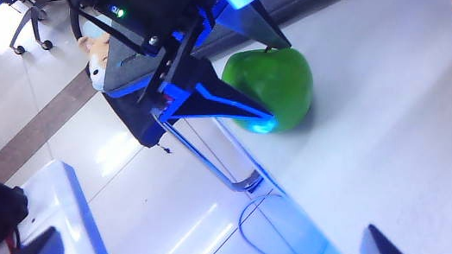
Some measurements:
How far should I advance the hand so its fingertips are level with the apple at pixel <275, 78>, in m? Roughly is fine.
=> 0.21 m
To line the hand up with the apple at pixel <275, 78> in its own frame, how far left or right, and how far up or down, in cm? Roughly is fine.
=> right by 3 cm; down by 8 cm
